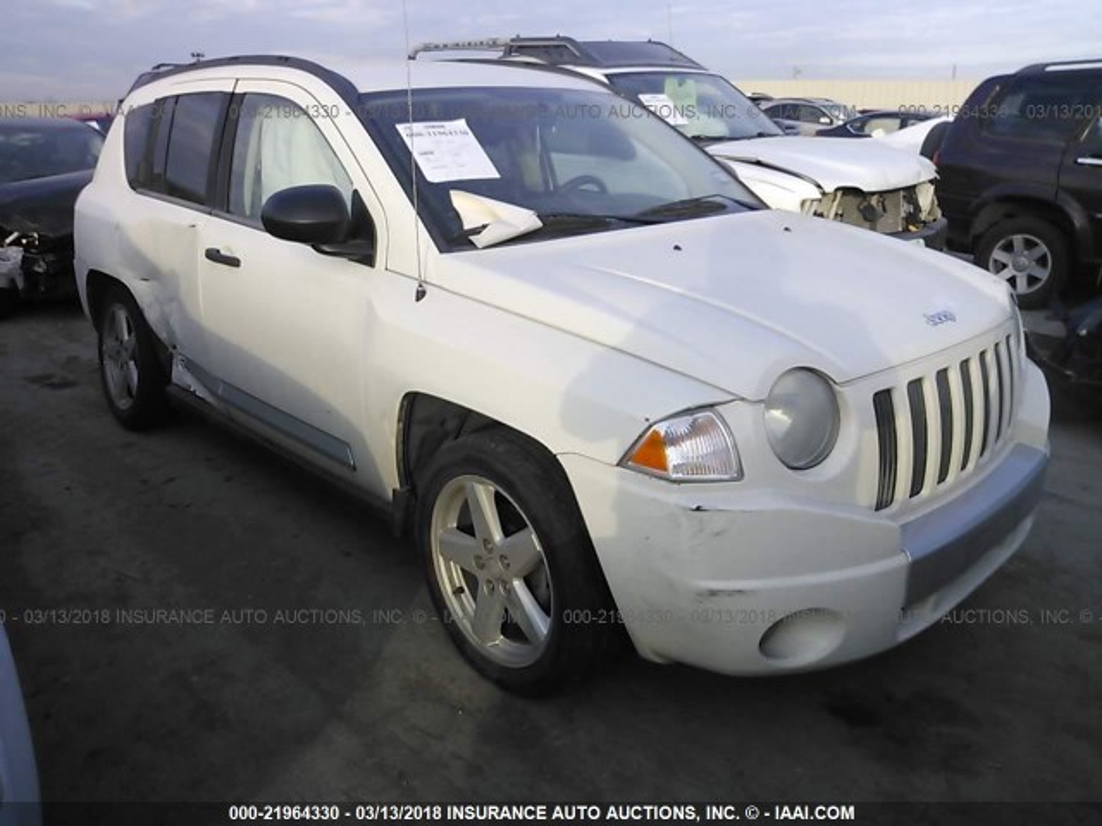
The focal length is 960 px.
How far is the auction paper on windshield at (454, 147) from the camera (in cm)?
323.0
